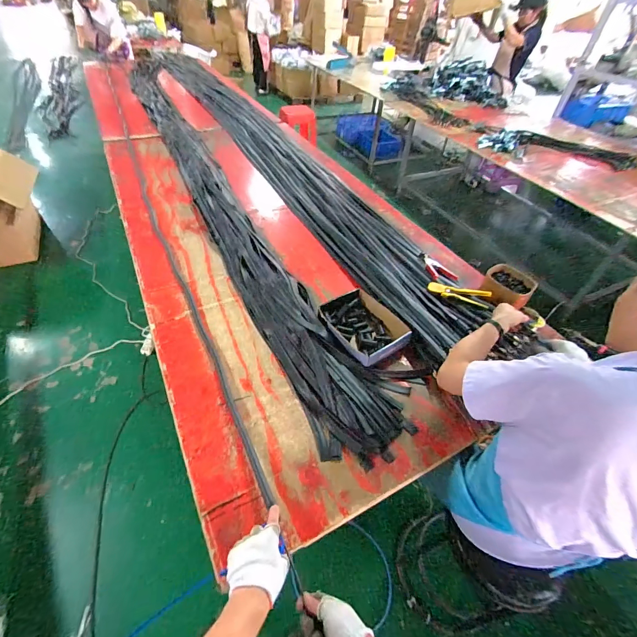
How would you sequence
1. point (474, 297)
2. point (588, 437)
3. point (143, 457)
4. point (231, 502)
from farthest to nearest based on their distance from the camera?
1. point (143, 457)
2. point (474, 297)
3. point (231, 502)
4. point (588, 437)

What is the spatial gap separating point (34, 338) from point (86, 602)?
1387mm

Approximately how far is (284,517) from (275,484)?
75 millimetres

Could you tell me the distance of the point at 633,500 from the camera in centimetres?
55.2

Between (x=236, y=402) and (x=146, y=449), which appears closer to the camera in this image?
(x=236, y=402)

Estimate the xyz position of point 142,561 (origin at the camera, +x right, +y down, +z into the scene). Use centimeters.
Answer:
(-64.6, 89.5, 124.4)

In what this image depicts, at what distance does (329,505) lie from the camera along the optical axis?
74.6 cm

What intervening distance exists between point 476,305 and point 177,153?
178.2 centimetres

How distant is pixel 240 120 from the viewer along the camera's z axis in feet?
7.850

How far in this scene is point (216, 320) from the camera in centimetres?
111.0

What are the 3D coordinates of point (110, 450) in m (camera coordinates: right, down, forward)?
(-0.928, 0.587, 1.507)

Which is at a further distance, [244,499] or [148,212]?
[148,212]

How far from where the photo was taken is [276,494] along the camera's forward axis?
749mm

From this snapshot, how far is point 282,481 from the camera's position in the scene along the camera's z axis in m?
0.783

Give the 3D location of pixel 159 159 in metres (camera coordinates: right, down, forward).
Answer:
(-0.885, -0.888, 1.885)

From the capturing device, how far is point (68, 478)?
4.674 ft

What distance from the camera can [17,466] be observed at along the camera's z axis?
4.745 feet

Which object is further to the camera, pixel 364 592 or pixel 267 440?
pixel 364 592

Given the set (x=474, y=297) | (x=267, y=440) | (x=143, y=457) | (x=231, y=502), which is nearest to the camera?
(x=231, y=502)

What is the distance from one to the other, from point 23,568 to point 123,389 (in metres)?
0.741

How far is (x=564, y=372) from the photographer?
0.602 meters

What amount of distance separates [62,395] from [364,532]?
1.583 metres

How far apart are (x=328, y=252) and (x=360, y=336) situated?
0.500 m
